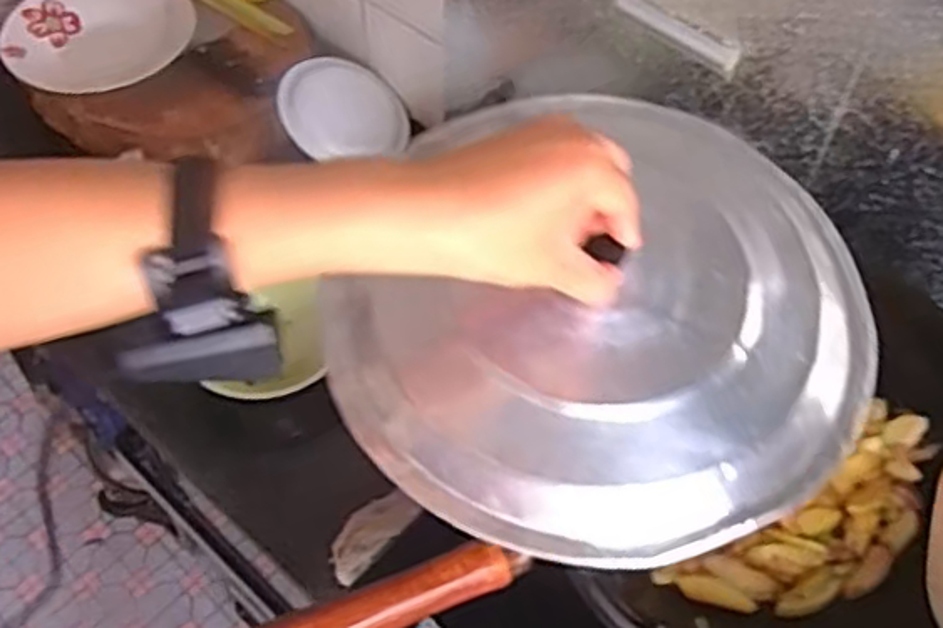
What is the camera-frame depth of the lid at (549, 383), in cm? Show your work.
Edge pixels: (323, 337), (880, 341)
Physical span parallel to the image plane ≈ 31.8 cm
Span in pixels = √((880 - 323)² + (341 - 337)²) = 557 px
Focal length ≈ 950 px
Distance from the camera = focal length · physical span / span in pixels = 950 · 31.8 / 557 = 54.2 cm
